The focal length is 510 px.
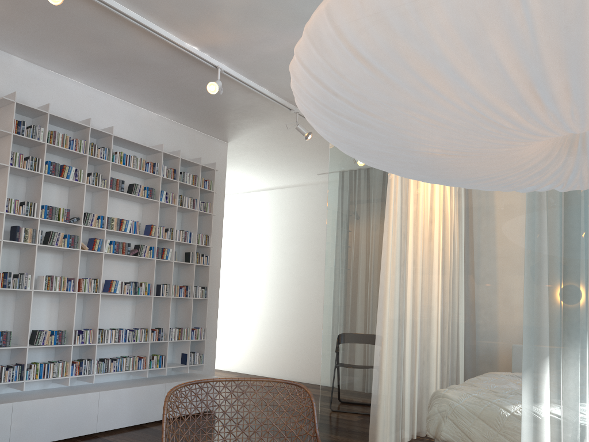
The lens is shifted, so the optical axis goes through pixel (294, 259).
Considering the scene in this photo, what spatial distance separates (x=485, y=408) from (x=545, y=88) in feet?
6.18

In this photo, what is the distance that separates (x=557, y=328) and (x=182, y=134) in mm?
3927

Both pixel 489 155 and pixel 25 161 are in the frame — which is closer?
pixel 489 155

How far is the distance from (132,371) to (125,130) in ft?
6.91

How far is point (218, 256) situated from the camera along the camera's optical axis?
5.45 meters

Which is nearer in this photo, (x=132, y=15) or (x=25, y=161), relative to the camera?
(x=132, y=15)

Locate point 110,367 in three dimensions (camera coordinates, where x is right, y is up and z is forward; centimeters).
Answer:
(-150, -88, 413)

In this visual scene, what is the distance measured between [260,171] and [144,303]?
283 centimetres

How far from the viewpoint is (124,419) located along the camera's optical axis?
4.05 metres

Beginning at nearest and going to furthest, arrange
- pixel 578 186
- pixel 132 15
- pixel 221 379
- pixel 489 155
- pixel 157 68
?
pixel 489 155 → pixel 578 186 → pixel 221 379 → pixel 132 15 → pixel 157 68

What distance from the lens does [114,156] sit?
4.19 metres

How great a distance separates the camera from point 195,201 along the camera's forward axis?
492cm

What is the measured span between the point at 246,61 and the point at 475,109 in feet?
9.77

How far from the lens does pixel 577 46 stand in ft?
2.65

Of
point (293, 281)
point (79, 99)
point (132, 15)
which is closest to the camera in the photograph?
point (132, 15)

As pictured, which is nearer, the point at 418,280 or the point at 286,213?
the point at 418,280

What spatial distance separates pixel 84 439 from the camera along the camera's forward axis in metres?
3.74

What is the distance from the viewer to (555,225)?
233 centimetres

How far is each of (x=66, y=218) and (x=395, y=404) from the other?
276 centimetres

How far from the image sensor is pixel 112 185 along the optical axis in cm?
418

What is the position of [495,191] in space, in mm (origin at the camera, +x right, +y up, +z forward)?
(988, 331, 2501)

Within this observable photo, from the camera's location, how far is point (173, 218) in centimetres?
470

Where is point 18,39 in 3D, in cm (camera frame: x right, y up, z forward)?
(-191, 151, 351)
